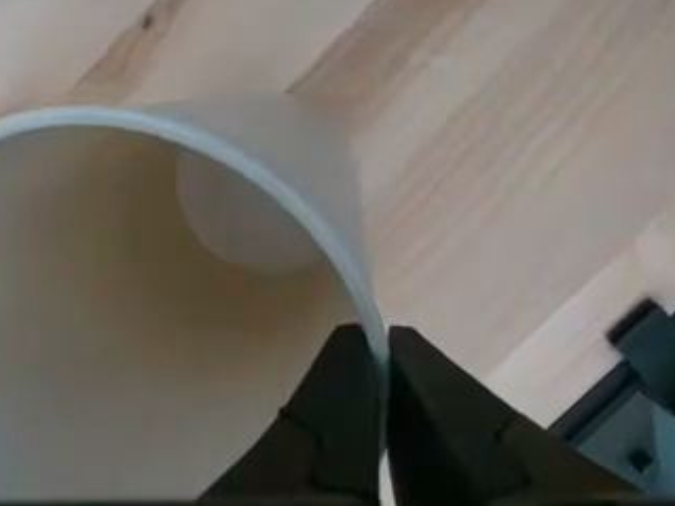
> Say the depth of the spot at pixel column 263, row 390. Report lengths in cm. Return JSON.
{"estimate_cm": 15.5}
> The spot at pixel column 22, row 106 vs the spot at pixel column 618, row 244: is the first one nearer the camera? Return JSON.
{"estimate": true}
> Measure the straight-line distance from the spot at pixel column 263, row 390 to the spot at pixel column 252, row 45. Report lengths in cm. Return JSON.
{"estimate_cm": 11.3}
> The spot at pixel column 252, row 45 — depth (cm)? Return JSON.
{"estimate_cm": 21.3}
